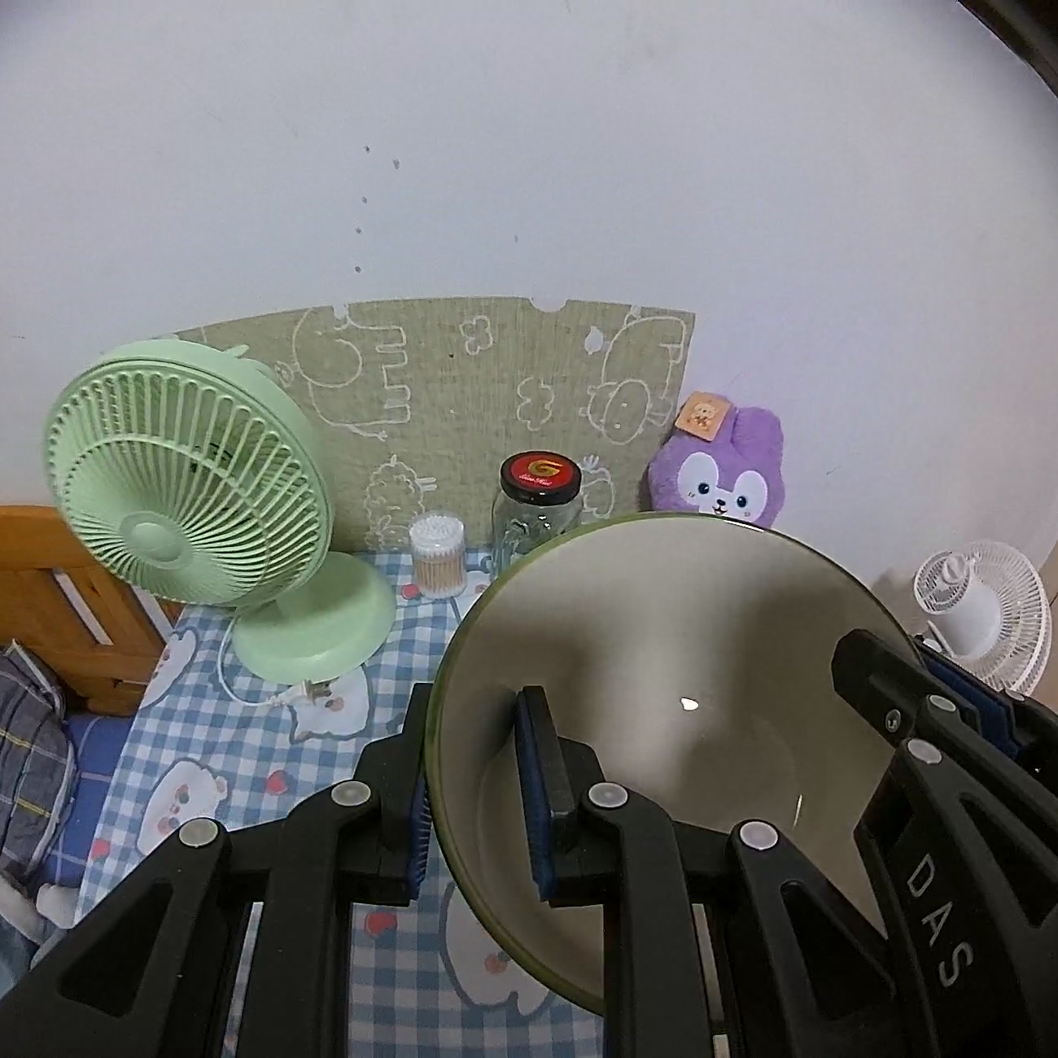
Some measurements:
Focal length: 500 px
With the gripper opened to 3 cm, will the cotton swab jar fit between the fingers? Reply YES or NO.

NO

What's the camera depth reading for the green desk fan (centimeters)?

24.3 cm

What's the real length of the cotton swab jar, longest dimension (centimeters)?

8.5 cm

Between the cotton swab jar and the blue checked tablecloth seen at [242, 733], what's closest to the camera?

The blue checked tablecloth

